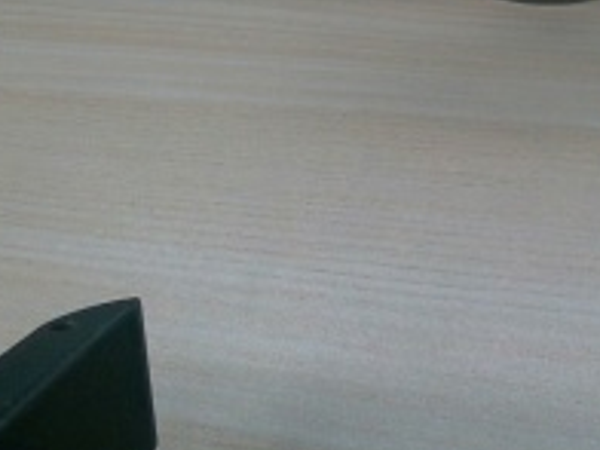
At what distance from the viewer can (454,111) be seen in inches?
8.58

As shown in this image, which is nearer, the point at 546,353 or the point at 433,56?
the point at 546,353

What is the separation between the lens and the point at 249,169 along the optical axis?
0.219 meters

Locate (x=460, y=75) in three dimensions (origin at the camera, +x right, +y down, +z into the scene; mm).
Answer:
(56, -52, 230)

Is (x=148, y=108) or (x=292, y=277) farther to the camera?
(x=148, y=108)

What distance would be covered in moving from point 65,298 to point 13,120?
0.100m

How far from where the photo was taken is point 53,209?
0.226 m

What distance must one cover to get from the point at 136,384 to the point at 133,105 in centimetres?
18.1

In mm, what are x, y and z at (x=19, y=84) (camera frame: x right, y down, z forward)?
(-108, -54, 286)

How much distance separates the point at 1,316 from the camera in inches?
7.76

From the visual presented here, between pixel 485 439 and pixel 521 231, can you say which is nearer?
pixel 485 439

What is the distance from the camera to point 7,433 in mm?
67

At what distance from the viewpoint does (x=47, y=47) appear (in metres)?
0.302

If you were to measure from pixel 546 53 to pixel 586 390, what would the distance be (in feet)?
0.441

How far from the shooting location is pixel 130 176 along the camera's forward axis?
0.230 m

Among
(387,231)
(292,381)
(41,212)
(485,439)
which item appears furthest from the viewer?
(41,212)

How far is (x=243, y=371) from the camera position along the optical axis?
165 mm

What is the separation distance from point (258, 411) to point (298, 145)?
96mm

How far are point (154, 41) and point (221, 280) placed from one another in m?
0.138

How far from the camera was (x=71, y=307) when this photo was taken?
19.2 centimetres

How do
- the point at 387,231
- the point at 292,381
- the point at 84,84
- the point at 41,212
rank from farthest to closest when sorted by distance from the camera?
the point at 84,84
the point at 41,212
the point at 387,231
the point at 292,381

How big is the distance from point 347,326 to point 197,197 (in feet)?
0.237

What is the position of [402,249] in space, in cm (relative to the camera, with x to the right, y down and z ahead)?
(2.9, 0.7, 18.1)
